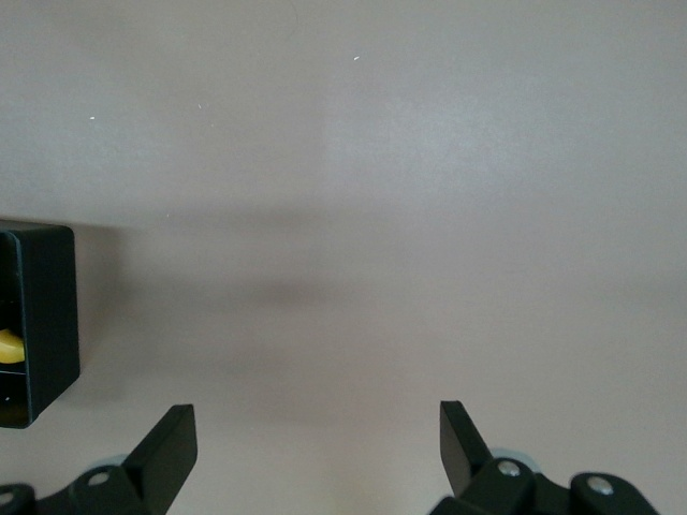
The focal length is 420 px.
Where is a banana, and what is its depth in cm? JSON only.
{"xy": [11, 342], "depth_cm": 54.0}
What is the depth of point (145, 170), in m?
0.527
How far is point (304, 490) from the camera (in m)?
0.609
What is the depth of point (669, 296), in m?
0.531
